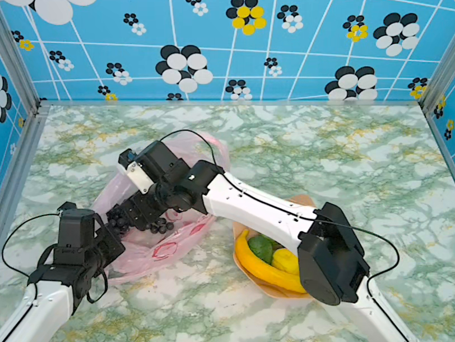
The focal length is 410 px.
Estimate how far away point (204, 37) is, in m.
1.105
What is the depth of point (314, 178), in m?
1.061
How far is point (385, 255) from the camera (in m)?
0.926
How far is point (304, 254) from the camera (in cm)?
55.9
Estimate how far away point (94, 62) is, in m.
1.162
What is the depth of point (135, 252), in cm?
85.9
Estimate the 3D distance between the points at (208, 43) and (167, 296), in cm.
64.7
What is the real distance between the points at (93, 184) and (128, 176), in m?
0.264
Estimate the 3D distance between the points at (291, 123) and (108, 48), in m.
0.554
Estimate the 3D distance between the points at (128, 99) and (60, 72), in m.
0.210
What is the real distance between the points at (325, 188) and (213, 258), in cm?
34.2
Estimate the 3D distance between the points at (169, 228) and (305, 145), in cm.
44.0
